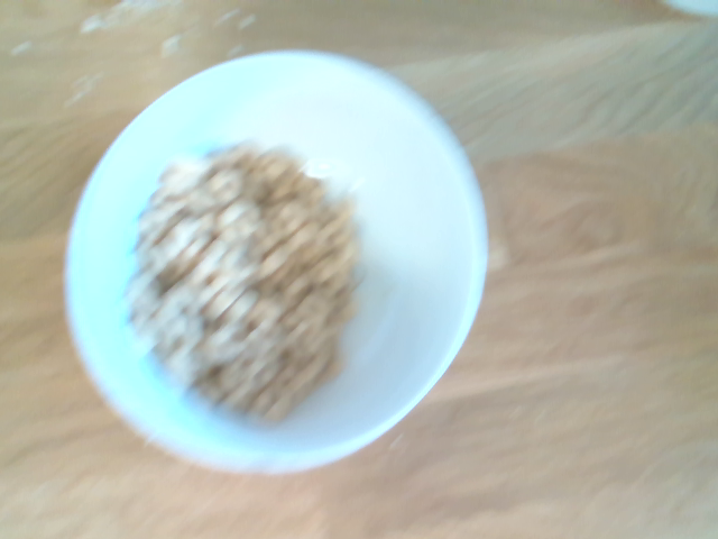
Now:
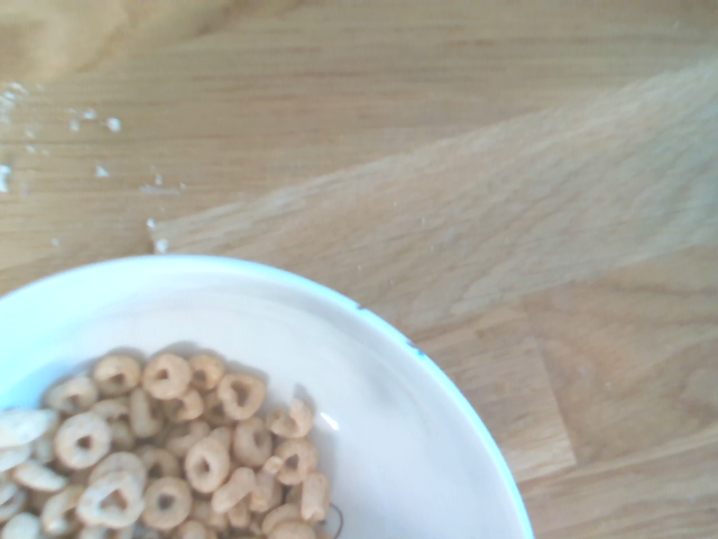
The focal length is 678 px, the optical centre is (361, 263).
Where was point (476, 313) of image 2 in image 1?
hidden
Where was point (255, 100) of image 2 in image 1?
[333, 15]
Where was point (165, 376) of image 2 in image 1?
[265, 167]
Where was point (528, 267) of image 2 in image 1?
[494, 142]
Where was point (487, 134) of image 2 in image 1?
[478, 56]
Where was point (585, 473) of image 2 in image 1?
[513, 269]
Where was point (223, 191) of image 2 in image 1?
hidden
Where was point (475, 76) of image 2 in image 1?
[474, 20]
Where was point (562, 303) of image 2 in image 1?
[512, 166]
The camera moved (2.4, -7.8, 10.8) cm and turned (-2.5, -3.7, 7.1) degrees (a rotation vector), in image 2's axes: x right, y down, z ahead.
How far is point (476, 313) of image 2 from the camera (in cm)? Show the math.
Match in image 1: hidden, so can't triangulate
Estimated depth ~ 19.6 cm
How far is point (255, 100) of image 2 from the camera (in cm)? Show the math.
Match in image 1: (333, 15)
Lens distortion: small
Without the rotation = (333, 15) rotated by (2.5, 3.7, -7.1) degrees = (344, -16)
Disparity in y = -16 - 100 = -116 px
Pixels from centre = -16 - 263 = -279 px
Depth = (focal length * move down - pixels from centre * move ahead) / disparity = (678 * (-7.8) - (-279) * 10.8) / (-116) = (-5288.4 - (-3013.2)) / (-116) = -2275.2 / (-116) = 19.6 cm
